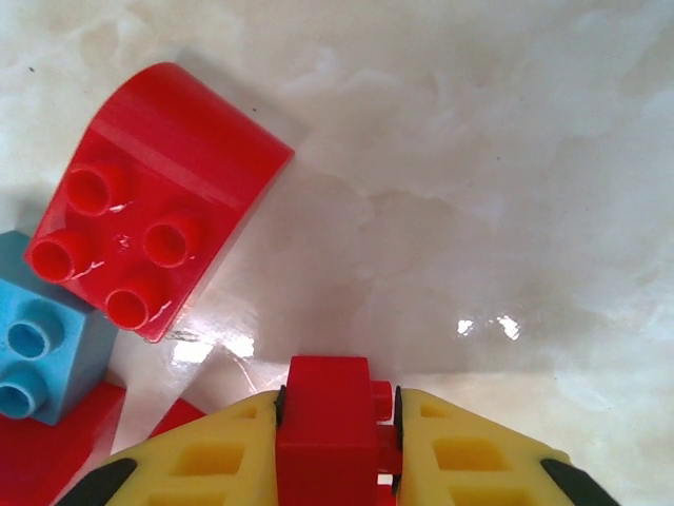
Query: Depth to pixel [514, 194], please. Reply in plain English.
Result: Pixel [514, 194] is at a depth of 9.2 centimeters.
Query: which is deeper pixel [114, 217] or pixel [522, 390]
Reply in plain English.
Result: Between pixel [114, 217] and pixel [522, 390], the greater distance from the camera belongs to pixel [522, 390].
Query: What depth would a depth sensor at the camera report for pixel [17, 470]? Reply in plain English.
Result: Pixel [17, 470] lies at roughly 8.3 centimeters from the camera.
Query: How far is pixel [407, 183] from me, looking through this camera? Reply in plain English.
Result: The z-distance from the camera to pixel [407, 183] is 9.2 centimeters.
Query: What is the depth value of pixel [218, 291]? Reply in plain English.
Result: The range from the camera to pixel [218, 291] is 10.2 centimeters.
